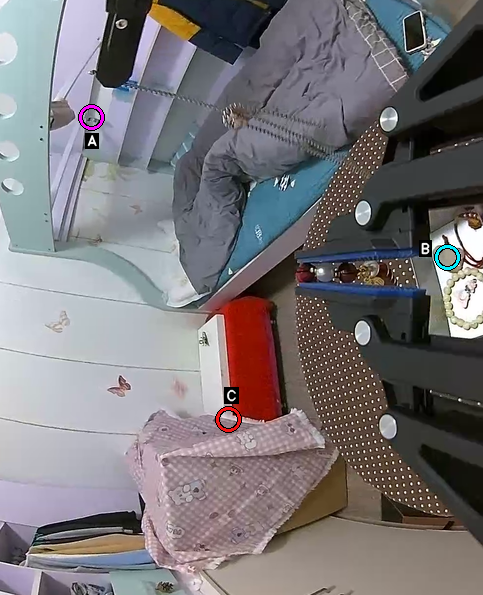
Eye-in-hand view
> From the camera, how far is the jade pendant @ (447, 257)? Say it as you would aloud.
twenty-nine centimetres
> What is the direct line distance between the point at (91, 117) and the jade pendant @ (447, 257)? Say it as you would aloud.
two hundred twenty centimetres
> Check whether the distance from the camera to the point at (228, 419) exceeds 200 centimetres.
no
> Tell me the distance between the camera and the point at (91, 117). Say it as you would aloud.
one hundred sixty-three centimetres
